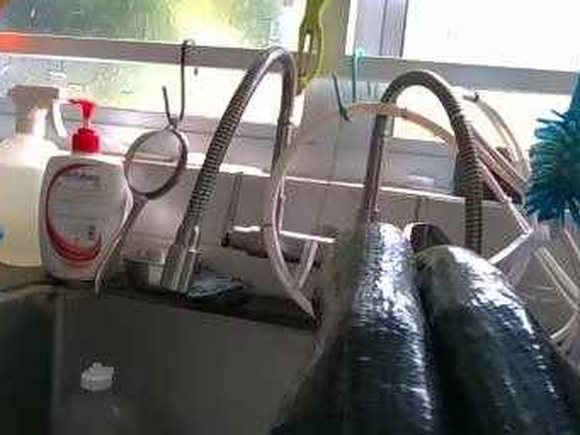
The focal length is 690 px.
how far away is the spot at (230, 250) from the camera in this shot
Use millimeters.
710 millimeters
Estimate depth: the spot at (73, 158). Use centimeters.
71.4 centimeters
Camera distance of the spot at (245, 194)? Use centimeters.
71.0 centimeters
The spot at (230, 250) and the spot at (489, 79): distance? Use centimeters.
31.1 centimeters
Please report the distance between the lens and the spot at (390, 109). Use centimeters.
62.3 centimeters
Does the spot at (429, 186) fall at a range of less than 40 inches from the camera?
yes
